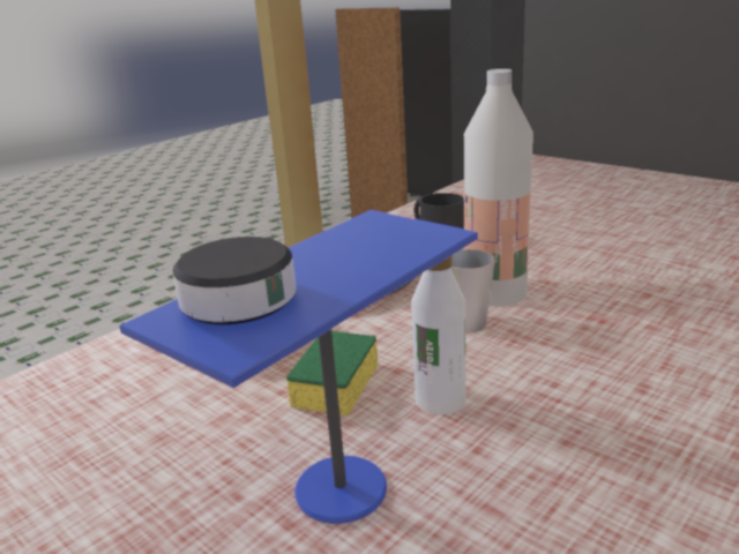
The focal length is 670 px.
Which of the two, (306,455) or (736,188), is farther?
(736,188)

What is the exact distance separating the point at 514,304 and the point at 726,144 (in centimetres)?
72.5

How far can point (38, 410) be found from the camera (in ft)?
2.530

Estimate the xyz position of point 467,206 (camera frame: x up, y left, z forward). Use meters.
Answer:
(0.096, -0.132, 0.905)

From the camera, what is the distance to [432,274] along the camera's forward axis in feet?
2.182

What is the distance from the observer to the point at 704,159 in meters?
1.383

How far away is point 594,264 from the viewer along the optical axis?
1.038 metres

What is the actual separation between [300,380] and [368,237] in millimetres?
209

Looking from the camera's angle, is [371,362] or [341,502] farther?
[371,362]

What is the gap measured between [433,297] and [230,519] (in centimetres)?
28.0

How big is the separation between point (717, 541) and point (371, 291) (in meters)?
0.349

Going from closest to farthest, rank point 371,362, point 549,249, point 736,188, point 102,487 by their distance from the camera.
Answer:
point 102,487, point 371,362, point 549,249, point 736,188

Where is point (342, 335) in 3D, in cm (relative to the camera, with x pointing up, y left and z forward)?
(-7.0, 3.3, 80.3)

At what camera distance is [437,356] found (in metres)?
0.686

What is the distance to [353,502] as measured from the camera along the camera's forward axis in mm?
594

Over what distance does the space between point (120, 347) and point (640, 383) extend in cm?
65.0

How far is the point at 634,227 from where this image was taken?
1167mm

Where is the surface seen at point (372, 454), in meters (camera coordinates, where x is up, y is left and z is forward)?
(-0.176, -0.003, 0.664)

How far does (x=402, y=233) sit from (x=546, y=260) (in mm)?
535

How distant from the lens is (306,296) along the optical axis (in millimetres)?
491

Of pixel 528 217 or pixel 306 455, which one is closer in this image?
pixel 306 455

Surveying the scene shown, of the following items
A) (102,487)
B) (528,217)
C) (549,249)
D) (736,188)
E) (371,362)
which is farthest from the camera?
(736,188)

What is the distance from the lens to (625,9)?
138.6 cm
